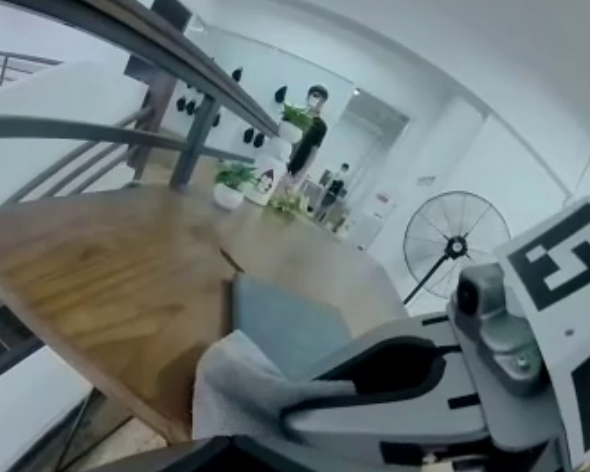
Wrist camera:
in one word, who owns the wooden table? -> unknown
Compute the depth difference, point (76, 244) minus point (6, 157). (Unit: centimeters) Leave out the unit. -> -103.7
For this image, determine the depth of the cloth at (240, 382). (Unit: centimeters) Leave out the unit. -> 13.1
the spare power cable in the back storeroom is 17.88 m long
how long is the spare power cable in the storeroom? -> 17.88 m
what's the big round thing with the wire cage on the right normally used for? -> moving air to cool people
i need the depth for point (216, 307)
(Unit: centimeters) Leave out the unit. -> 23.8
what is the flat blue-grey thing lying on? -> the wooden table
